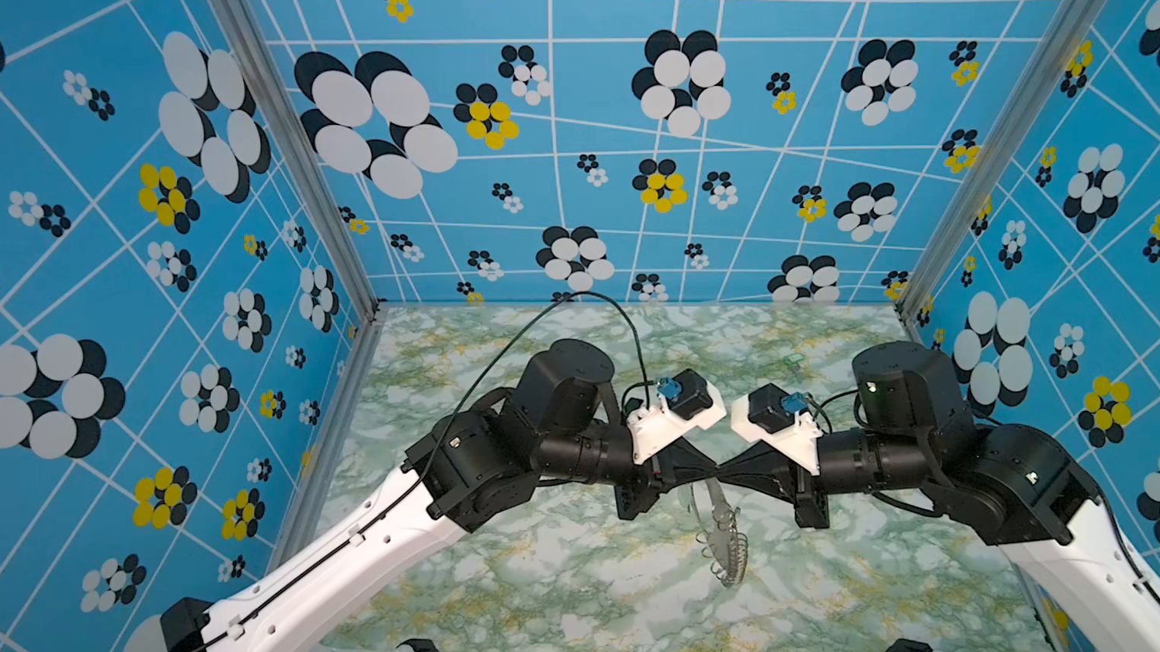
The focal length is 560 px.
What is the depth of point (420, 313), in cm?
122.2
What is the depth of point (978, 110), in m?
0.921
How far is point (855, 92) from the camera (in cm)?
90.5
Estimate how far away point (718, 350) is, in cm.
114.8
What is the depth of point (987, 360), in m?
1.019
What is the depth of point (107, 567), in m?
0.627
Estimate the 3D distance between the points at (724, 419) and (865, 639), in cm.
54.9
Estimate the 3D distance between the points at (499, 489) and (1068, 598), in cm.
42.4
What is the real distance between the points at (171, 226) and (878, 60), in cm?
102.6
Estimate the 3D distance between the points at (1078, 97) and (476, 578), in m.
1.140
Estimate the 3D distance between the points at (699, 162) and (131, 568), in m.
1.006
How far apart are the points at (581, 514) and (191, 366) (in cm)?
59.4
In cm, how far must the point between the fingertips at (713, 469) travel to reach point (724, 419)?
10.4
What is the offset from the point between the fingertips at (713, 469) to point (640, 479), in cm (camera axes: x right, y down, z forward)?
-7.9, -0.7, -7.3
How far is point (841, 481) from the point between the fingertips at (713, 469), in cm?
12.2
